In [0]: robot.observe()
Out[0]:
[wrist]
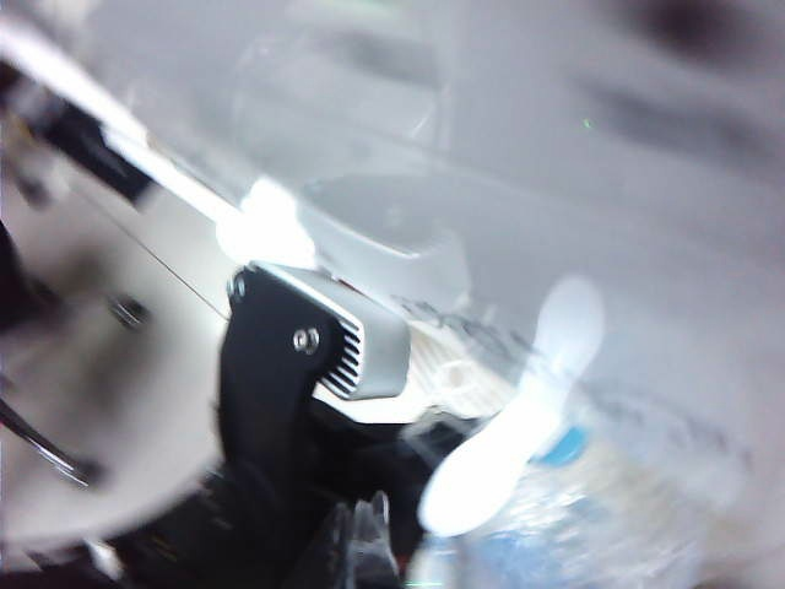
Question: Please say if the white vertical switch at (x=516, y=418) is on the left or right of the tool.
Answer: Right

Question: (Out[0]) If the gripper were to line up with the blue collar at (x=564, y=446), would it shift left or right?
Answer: Right

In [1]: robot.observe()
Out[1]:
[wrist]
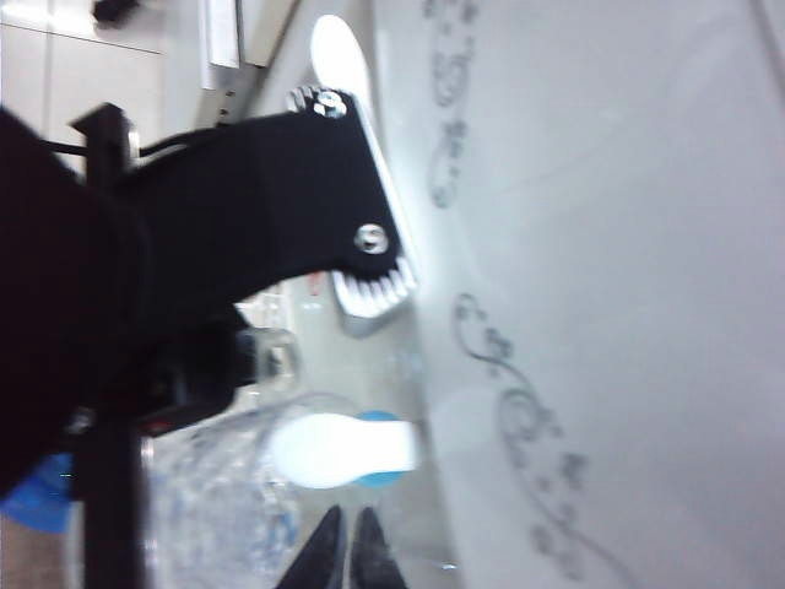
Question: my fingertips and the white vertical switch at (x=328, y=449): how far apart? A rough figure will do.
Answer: Around 63 millimetres

